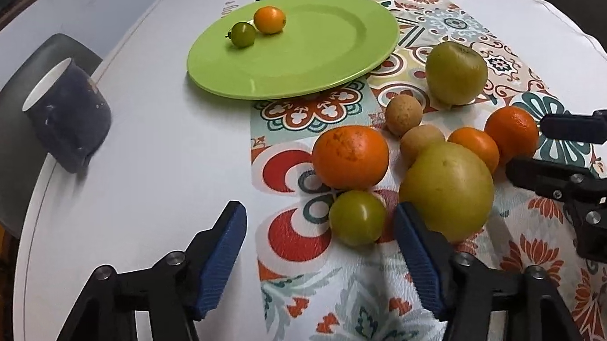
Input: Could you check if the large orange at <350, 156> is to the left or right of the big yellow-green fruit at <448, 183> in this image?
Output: left
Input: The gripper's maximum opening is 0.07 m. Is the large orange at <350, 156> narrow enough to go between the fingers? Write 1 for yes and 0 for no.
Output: 1
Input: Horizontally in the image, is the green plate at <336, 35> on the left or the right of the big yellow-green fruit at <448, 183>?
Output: left
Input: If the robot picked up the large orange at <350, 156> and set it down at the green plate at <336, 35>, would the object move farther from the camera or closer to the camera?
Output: farther
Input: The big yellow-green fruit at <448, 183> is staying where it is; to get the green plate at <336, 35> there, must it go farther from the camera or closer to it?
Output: closer
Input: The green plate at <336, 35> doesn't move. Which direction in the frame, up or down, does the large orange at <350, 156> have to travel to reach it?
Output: up
